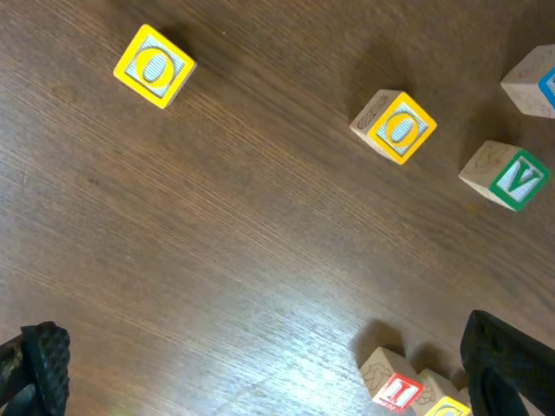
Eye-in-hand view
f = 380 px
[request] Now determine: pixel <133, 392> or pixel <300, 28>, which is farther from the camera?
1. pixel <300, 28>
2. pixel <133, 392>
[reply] 2. pixel <133, 392>
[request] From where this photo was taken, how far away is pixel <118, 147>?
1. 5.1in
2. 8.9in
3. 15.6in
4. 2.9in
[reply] 2. 8.9in
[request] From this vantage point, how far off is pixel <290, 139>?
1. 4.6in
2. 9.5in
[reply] 2. 9.5in
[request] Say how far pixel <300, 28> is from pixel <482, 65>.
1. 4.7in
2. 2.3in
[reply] 1. 4.7in
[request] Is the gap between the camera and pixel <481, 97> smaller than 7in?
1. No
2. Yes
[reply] 1. No
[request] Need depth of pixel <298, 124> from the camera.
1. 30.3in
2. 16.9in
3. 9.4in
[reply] 3. 9.4in
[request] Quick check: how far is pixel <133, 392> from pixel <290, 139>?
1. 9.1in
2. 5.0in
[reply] 1. 9.1in
